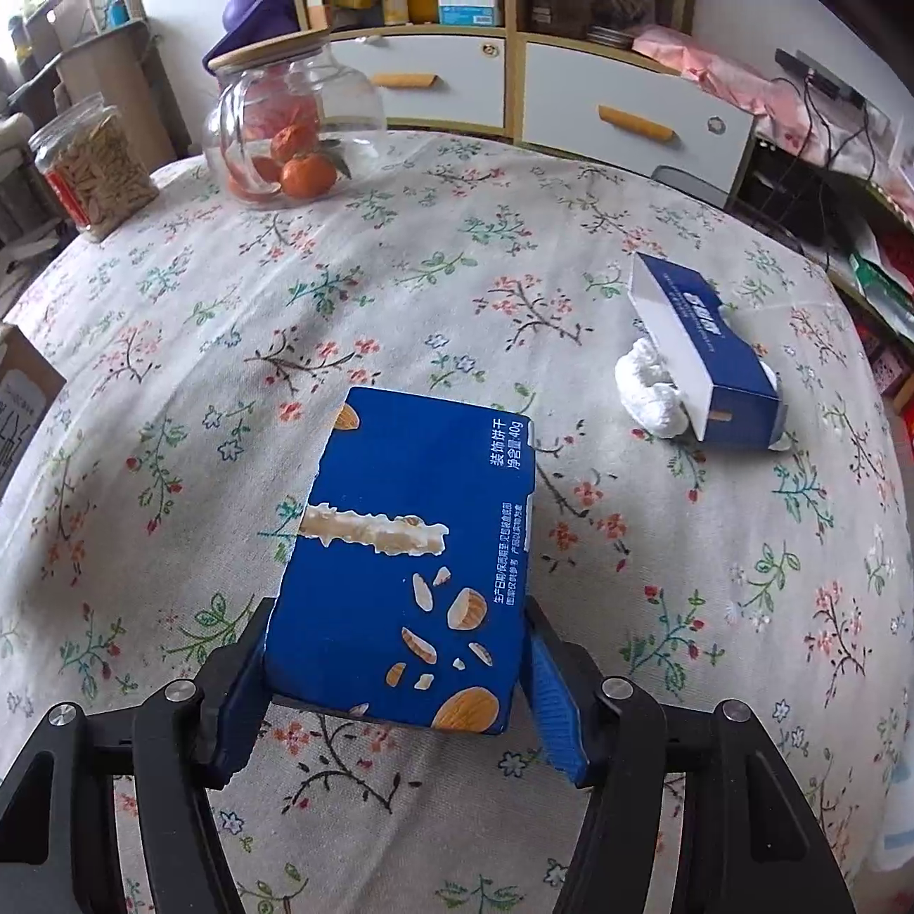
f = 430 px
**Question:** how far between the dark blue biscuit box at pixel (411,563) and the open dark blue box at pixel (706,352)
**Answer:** 144 mm.

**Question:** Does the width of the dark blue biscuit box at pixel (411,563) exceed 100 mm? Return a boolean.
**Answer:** False

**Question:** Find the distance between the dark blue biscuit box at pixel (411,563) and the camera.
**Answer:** 101 mm.

